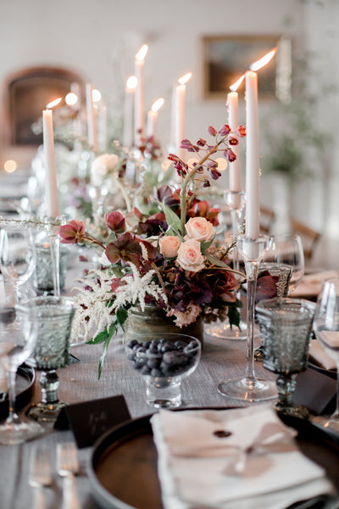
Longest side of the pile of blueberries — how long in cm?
about 9.6 centimeters
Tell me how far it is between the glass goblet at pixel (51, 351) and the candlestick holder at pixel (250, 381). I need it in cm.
about 31.7 centimeters
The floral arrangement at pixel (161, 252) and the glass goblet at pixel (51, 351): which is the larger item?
the floral arrangement
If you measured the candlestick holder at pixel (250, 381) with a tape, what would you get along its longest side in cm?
about 23.6 centimeters
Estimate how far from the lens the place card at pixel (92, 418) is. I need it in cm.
about 113.1 centimeters
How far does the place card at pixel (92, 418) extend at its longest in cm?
about 9.7 centimeters
